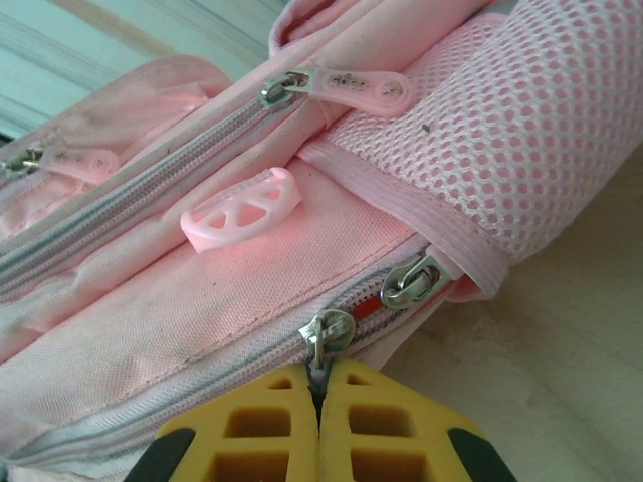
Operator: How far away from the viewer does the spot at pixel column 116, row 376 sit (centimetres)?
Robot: Maybe 11 centimetres.
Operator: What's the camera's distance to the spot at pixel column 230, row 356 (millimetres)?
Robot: Estimated at 98 millimetres.
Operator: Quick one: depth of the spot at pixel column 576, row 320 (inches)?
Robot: Looks like 7 inches.
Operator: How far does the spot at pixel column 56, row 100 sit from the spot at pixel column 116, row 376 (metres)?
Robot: The distance is about 0.75 metres.
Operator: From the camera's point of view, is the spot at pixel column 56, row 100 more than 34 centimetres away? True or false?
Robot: True
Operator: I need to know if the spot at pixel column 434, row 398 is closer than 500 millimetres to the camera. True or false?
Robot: True
